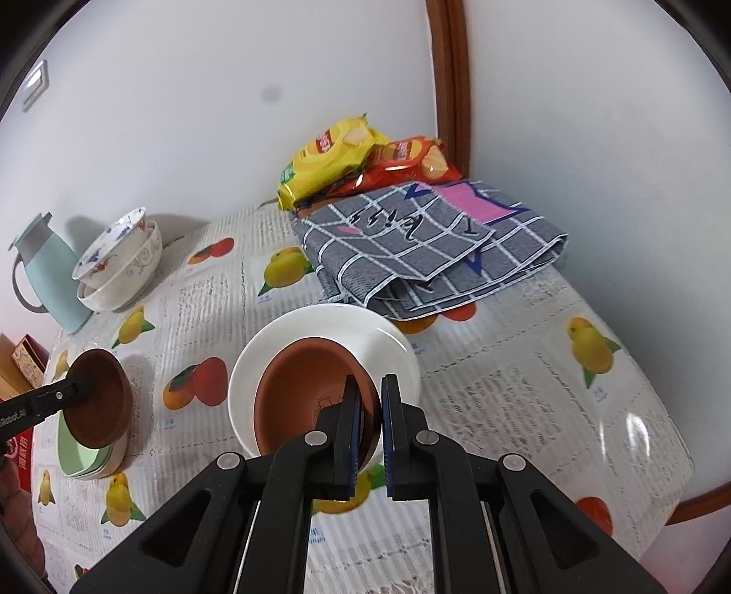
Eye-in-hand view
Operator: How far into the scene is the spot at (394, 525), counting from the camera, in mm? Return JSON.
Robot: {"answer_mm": 147}
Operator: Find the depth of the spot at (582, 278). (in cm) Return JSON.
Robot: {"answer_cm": 35.5}
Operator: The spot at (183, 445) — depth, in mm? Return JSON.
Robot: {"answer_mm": 190}
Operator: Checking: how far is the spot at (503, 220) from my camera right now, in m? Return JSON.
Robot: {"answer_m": 0.286}
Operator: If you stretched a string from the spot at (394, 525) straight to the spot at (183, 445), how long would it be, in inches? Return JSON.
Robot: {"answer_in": 7.5}
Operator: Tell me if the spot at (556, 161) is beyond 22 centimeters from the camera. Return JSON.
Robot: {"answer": true}
